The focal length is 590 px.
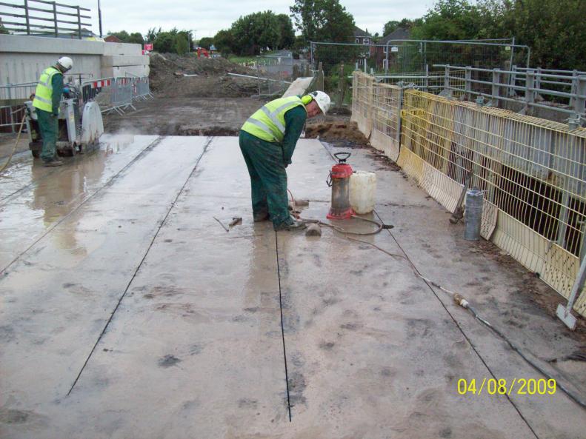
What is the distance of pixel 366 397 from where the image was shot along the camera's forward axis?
364 cm

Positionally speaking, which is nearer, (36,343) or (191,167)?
(36,343)

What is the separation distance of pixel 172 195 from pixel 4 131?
8.60m

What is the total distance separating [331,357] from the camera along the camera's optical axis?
412 cm

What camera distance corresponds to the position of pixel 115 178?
963 cm

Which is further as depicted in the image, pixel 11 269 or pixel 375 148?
pixel 375 148

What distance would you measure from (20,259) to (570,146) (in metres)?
5.29

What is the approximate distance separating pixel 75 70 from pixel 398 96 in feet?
54.1

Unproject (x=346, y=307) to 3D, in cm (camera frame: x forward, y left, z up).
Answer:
(490, -44, -73)

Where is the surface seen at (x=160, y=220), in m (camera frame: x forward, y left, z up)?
(7.29, 1.63, -0.01)

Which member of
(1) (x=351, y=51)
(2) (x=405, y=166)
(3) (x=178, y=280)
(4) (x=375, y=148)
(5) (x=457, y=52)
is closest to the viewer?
(3) (x=178, y=280)

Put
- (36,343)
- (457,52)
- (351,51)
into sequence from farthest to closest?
(351,51)
(457,52)
(36,343)

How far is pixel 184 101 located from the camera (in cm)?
2634

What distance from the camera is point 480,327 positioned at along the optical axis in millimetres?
4590

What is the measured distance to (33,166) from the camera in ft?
34.6

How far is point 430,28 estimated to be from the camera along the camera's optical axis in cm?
2739

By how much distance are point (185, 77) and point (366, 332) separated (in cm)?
3572

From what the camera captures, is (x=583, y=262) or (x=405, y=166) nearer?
(x=583, y=262)

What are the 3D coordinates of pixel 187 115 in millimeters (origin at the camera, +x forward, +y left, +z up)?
(19891, 3523, 3474)

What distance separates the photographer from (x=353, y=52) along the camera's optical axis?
2903 cm

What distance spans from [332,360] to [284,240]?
8.83 feet

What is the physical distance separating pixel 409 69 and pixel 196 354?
66.8ft

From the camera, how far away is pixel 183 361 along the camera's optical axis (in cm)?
403
